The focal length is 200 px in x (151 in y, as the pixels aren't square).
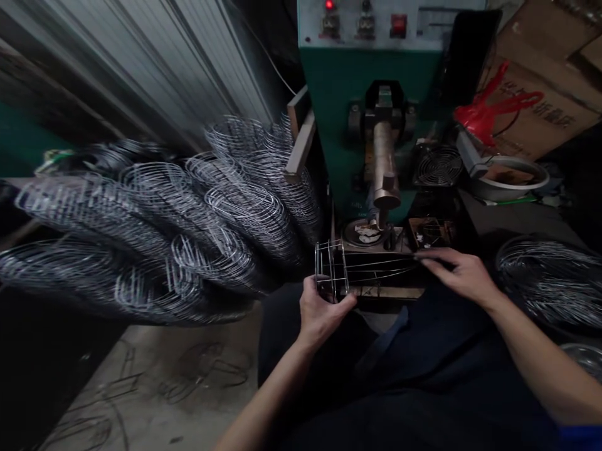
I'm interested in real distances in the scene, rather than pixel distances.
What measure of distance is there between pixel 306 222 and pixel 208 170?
391 millimetres

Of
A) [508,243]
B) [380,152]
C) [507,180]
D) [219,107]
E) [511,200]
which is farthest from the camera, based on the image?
[219,107]

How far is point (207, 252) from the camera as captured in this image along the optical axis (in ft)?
2.595

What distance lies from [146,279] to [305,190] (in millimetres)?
586

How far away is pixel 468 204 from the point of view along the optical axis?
2.267ft

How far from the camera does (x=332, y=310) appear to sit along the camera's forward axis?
0.317 meters

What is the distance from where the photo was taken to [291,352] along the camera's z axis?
312 millimetres

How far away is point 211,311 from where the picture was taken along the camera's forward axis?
2.789 ft

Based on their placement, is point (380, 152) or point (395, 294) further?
point (395, 294)

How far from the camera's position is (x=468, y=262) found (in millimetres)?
237

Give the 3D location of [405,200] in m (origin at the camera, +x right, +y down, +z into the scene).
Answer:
(0.434, -0.146, 0.747)

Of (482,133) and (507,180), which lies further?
(507,180)

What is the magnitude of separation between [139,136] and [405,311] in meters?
1.931

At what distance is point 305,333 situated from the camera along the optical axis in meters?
0.313

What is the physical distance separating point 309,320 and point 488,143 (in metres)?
0.708

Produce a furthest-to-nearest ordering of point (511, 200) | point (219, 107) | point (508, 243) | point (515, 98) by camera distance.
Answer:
point (219, 107), point (511, 200), point (508, 243), point (515, 98)

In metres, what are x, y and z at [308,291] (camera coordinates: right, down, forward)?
(0.016, 0.148, 0.349)

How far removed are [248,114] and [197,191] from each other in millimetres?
794

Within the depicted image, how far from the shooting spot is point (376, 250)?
2.744 ft

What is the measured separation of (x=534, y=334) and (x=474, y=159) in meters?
0.392

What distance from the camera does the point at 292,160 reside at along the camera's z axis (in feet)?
1.452

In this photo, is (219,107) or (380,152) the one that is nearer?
(380,152)

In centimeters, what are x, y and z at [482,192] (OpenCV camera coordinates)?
(80.3, -20.0, 68.3)
